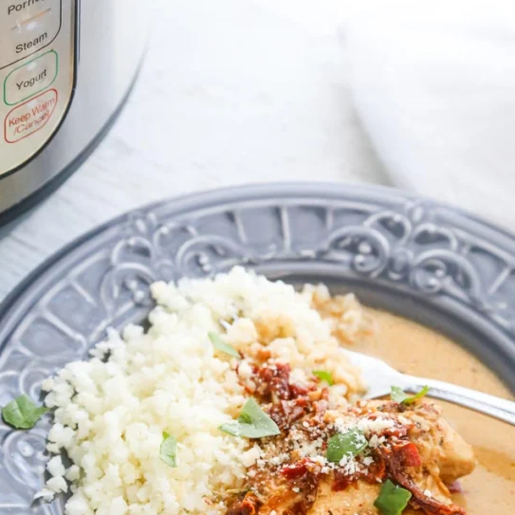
How far apart are the point at column 378, row 285 and the fresh basil leaf at column 252, row 423 in real space, point to point in inches? Digits only.
5

In the actual world, the cauliflower rice at column 180, row 407 is how far from the point at column 307, row 211 in inches? Digits only.
5

I'd like to know the distance between the point at column 78, row 337 and the point at column 184, row 366. Use inches. Digits only.
2

how far away is the cauliflower rice at column 180, row 407 from the camera in this shot
Use inches. Digits only.
30

Depth of the fresh basil leaf at column 252, row 423 from the viewer in inches? Digits only.
30

So is the point at column 184, row 366 further from the camera than 21 inches, would you say? Return a boolean.
True

Distance of the point at column 78, row 337 from camera < 23 inches? Return a boolean.
False

In this image, is the point at column 378, row 285 over 20 inches away from the camera? Return a boolean.
True

